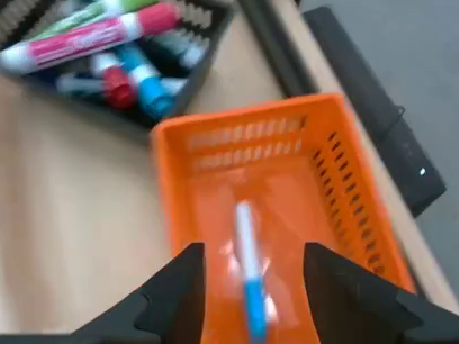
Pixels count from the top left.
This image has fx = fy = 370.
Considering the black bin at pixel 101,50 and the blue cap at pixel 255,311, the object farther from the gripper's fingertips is the black bin.
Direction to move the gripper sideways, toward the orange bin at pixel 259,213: right.
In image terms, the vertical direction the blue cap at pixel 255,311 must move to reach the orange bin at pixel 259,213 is up.
